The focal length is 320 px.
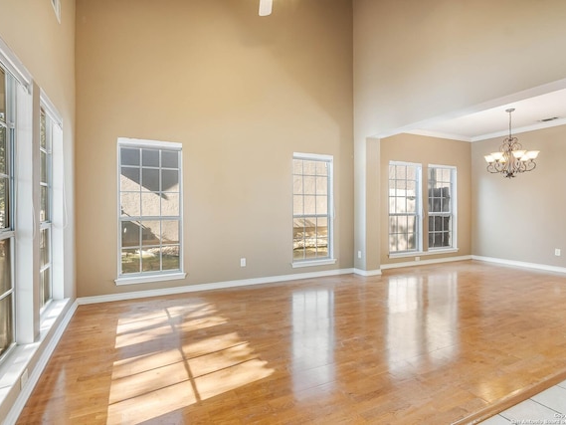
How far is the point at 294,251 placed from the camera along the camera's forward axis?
5606mm

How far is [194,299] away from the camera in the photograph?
170 inches

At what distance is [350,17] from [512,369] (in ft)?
19.4

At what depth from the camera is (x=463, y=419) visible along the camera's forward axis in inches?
74.2

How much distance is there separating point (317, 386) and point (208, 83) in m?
4.25

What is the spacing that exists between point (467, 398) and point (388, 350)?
0.75 meters

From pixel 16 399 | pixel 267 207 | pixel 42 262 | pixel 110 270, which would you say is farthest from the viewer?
pixel 267 207

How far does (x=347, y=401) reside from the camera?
6.74 feet

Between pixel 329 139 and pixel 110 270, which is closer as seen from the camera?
pixel 110 270

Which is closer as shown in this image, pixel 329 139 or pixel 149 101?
pixel 149 101

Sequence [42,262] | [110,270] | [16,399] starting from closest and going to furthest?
[16,399], [42,262], [110,270]

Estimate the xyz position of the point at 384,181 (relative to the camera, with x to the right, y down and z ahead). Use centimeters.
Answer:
(209, -64, 660)

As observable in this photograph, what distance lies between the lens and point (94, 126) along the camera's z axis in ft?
13.4

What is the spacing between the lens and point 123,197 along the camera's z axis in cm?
436

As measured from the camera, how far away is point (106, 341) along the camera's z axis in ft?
9.68

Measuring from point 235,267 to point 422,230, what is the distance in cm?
438

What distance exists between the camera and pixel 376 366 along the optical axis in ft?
8.22

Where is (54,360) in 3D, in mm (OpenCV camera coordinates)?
(-1865, 1207, 2557)

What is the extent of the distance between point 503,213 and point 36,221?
27.2 feet

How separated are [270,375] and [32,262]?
193 centimetres

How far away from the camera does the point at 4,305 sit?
212cm

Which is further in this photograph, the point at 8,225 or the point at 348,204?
the point at 348,204

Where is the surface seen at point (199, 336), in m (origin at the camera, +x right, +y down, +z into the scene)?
(-0.82, 1.21, 3.08)
